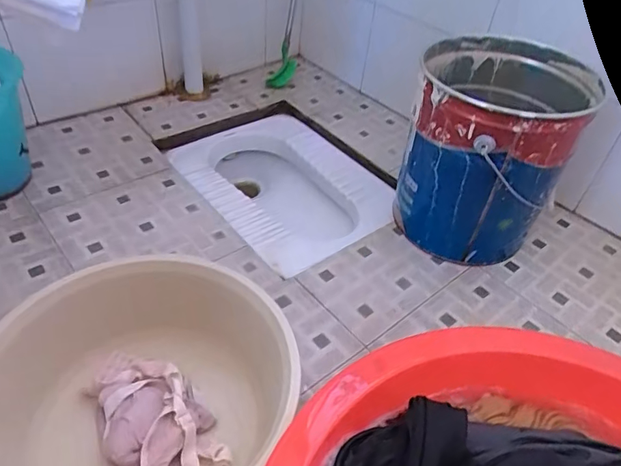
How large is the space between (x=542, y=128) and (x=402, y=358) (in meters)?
0.392

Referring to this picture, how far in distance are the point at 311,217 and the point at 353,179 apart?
180 millimetres

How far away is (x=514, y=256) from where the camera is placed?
92.0 centimetres

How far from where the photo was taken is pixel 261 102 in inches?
51.62

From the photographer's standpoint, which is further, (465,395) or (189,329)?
(189,329)

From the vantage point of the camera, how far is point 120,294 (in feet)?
2.181

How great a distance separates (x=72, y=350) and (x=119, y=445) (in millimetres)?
184

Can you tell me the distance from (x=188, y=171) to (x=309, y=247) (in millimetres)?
365

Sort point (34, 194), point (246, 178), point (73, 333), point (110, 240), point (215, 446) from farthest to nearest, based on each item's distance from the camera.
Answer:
point (246, 178)
point (34, 194)
point (110, 240)
point (73, 333)
point (215, 446)

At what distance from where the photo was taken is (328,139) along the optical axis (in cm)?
122.5

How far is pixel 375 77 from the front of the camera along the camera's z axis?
135.3 cm

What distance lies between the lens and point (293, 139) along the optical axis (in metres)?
1.216

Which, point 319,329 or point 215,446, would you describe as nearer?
point 215,446

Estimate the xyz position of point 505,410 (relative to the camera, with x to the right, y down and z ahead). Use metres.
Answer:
(0.239, 0.217, 0.580)

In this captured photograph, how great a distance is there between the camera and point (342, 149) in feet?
3.858

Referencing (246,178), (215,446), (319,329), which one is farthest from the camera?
(246,178)

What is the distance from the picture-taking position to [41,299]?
623 mm

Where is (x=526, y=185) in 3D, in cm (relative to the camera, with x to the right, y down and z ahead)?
(34.7, -7.6, 75.8)

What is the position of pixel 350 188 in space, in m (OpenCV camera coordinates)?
(0.093, -0.105, 1.105)

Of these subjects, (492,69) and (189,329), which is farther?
(492,69)

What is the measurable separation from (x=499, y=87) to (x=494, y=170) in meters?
0.268

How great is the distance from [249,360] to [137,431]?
0.225m

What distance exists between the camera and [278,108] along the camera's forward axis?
1.288m
